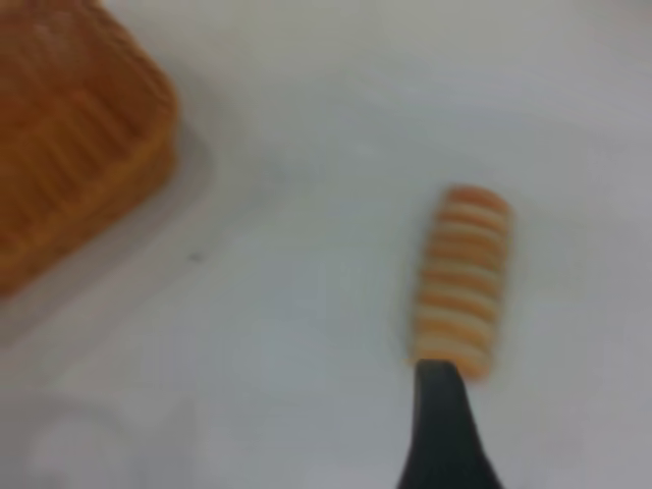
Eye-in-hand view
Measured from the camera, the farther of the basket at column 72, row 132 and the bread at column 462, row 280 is the basket.
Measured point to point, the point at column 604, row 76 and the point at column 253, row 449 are 0.420 m apart.
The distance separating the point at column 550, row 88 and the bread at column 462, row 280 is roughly 0.218 m.
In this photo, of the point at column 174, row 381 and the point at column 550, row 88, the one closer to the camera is the point at column 174, row 381.
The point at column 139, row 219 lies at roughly 0.518 m from the camera.
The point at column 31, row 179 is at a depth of 0.527 m.
